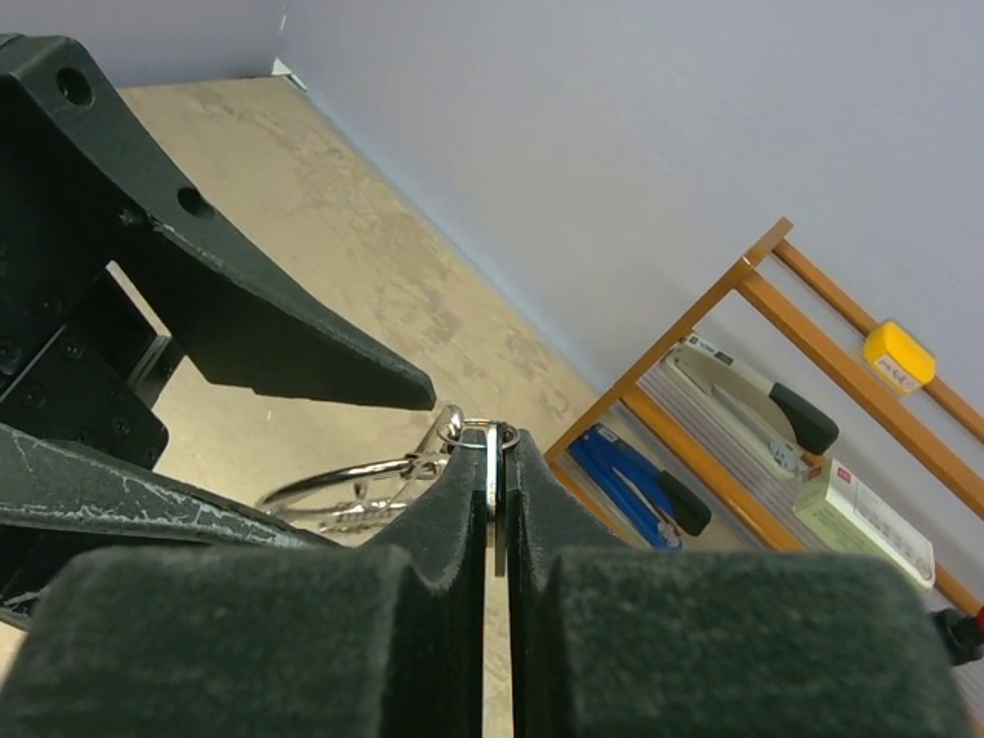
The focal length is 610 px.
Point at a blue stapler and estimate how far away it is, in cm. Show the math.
Position in the image: (600, 452)
Opposite edges: (617, 507), (656, 467)
Size in pixels = sqrt((656 - 617)**2 + (507 - 467)**2) = 56 px
Real size ~ 5.7 cm
Depth = focal length * real size / size in pixels = 610 * 5.7 / 56 = 62.1 cm
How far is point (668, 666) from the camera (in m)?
0.030
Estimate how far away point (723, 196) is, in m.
0.579
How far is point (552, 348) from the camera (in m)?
0.728
